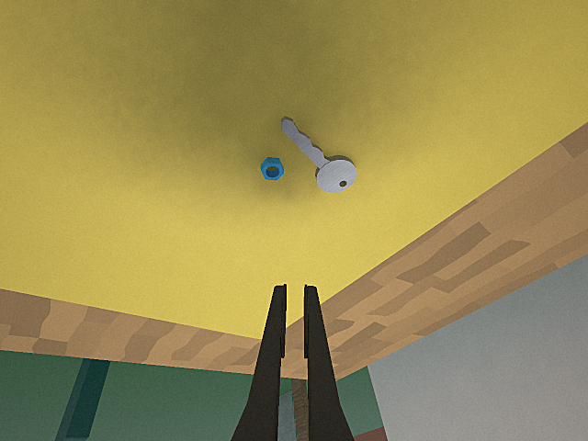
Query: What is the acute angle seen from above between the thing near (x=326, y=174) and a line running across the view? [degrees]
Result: 42
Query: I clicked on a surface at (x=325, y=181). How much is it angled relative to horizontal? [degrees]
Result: 0
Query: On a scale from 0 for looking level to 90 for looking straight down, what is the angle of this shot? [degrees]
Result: 44
